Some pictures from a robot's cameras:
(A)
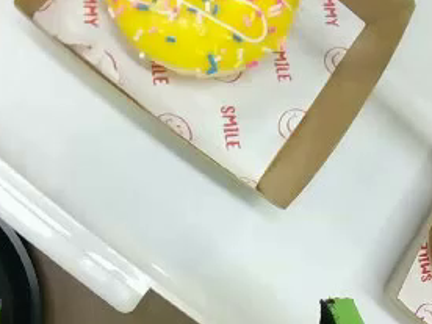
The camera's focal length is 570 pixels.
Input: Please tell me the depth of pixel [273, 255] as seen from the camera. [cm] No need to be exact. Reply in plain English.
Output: Around 26 centimeters.
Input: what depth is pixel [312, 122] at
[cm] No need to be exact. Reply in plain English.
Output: The camera is 26 centimeters from pixel [312, 122].
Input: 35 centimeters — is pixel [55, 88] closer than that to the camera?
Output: yep
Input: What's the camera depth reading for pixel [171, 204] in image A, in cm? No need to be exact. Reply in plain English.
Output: 25 centimeters or so.
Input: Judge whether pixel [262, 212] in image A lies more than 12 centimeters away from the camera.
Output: yep
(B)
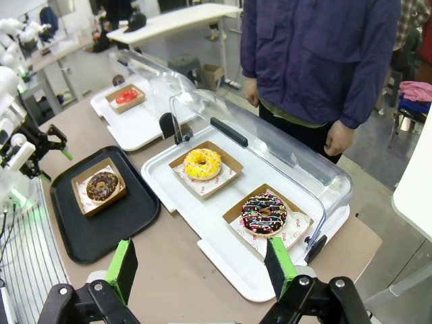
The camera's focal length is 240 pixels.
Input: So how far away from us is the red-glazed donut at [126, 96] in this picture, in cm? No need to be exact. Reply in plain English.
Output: The camera is 89 centimeters from the red-glazed donut at [126, 96].
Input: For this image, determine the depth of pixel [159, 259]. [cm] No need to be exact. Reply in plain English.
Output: It's 47 centimeters away.
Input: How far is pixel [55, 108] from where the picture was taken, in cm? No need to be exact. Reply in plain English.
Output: Close to 193 centimeters.
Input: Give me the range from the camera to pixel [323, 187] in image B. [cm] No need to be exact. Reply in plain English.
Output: The camera is 36 centimeters from pixel [323, 187] in image B.
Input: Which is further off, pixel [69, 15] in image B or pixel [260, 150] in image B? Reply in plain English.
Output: Pixel [69, 15] in image B, it's more distant.
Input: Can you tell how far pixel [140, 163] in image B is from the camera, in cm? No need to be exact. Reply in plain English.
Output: Somewhere near 67 centimeters.
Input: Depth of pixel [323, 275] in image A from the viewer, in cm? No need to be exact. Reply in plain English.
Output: Roughly 26 centimeters.
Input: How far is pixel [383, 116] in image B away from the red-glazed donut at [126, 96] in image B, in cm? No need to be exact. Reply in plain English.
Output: About 238 centimeters apart.
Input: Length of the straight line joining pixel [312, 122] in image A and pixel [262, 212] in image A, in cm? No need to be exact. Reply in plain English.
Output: I get 5 centimeters.
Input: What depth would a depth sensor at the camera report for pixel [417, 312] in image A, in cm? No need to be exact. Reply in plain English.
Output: It's about 27 centimeters away.
